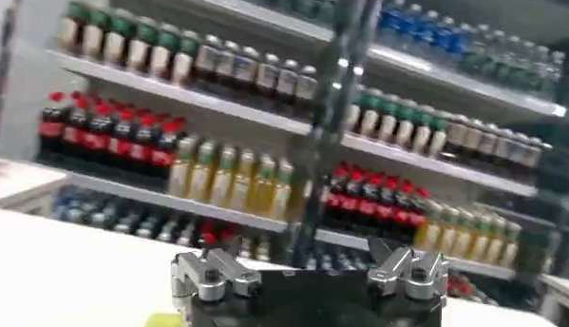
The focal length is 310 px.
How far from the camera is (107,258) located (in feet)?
1.551

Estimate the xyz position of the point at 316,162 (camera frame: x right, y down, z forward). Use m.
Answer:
(0.107, -0.005, 1.035)

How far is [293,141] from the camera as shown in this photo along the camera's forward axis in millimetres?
1326

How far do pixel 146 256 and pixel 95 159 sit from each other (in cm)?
68.8

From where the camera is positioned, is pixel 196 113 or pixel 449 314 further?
pixel 196 113

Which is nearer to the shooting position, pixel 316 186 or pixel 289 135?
pixel 316 186

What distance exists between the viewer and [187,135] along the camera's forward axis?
122.6 centimetres

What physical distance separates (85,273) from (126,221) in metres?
0.756

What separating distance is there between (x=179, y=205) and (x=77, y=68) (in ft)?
1.805

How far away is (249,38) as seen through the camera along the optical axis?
134.2 centimetres

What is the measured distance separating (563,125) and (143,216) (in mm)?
1741

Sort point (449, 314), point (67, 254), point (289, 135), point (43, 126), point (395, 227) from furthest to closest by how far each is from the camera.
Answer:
point (289, 135)
point (395, 227)
point (43, 126)
point (449, 314)
point (67, 254)

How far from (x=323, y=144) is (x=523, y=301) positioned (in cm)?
107.0

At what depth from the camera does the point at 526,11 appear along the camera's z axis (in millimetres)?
1283

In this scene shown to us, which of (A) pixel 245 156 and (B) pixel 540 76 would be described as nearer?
(A) pixel 245 156

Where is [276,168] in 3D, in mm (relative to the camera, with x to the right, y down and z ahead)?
(-28, 19, 1180)

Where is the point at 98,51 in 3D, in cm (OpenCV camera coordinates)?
(-61.7, -37.0, 103.7)

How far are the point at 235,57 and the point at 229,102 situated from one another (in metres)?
0.160

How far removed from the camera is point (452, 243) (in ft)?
4.127

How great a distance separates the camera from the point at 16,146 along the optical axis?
1.263 m

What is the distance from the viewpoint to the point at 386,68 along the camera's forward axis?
1293mm

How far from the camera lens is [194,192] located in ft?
3.583

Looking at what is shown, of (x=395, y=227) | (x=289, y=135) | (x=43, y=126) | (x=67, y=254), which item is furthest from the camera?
(x=289, y=135)
